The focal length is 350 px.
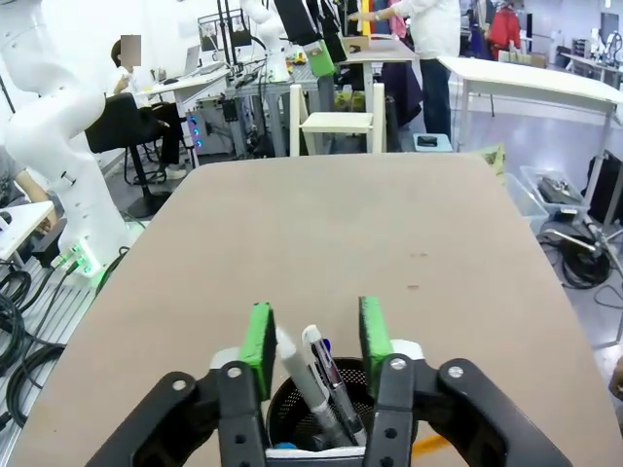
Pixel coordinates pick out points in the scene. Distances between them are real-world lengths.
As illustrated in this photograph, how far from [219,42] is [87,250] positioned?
8.222 ft

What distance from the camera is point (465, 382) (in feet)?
0.29

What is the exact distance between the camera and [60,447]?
0.23 metres

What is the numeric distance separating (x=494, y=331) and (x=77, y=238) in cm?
73.4

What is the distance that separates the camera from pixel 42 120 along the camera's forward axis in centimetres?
45.4

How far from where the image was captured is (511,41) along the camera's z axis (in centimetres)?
436.5

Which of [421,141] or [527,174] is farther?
[527,174]

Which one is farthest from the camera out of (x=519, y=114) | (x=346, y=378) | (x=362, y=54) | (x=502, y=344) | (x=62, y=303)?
(x=519, y=114)

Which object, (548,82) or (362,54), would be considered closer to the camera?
(548,82)

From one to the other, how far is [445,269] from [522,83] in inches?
54.95

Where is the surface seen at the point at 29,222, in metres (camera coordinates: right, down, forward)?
(-0.802, -0.055, 0.773)

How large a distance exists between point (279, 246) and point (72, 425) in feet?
1.08

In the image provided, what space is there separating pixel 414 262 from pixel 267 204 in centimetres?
25.0

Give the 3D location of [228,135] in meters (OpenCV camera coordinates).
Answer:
(-0.727, -0.920, 2.912)

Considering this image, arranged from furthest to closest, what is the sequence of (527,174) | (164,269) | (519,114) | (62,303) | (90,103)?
(519,114), (527,174), (62,303), (90,103), (164,269)

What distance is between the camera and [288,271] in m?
0.41

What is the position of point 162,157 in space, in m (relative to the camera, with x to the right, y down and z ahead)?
(-1.187, -0.670, 2.568)

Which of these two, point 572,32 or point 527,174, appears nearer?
point 527,174

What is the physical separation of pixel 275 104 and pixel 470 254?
1.98m

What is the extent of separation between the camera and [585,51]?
12.795ft

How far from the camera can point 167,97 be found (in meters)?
2.21

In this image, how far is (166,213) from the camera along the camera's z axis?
1.848 ft

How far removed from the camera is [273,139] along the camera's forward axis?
90.10 inches
